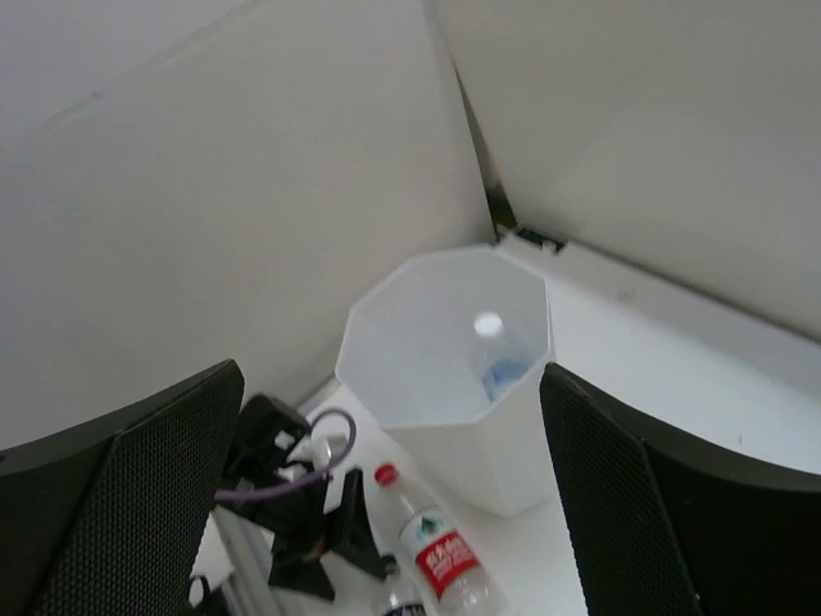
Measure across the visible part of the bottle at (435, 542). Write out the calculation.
True size: about 6.1 cm
Edges: (412, 557), (456, 529)
Size in pixels = sqrt((456 - 412)^2 + (557 - 529)^2) = 52 px
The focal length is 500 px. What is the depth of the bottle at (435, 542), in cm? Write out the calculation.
Distance = focal length * true size / size in pixels = 500 * 6.1 / 52 = 58.7 cm
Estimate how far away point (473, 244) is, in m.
1.016
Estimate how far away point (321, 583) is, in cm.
58.5
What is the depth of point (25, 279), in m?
0.585
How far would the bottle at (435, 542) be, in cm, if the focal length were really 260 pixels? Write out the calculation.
Distance = focal length * true size / size in pixels = 260 * 6.1 / 52 = 30.5 cm
